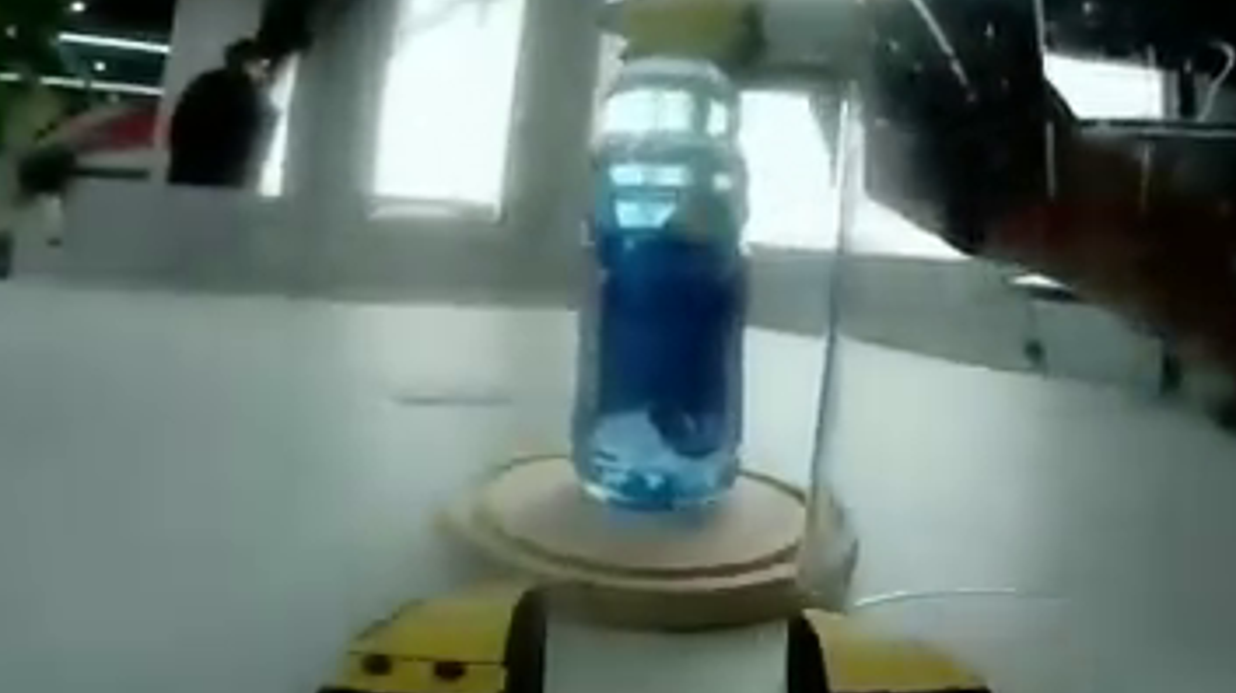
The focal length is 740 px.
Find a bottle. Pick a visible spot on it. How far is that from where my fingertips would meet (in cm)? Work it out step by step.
Where the fingertips would meet: at (682, 574), depth ~ 12.4 cm
Bottle: at (667, 267), depth ~ 28.4 cm
Ahead = object depth - fingertip depth = 28.4 - 12.4 = 16.0 cm
Right of the fingertips ~ -0.9 cm
Down from the fingertips ~ -5.8 cm
Distance = sqrt(ahead**2 + right**2 + down**2) = sqrt(16.0**2 + (-0.9)**2 + (-5.8)**2) = 17.0 cm
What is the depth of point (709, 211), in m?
0.284
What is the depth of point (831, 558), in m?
0.273
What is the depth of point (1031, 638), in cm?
22.9
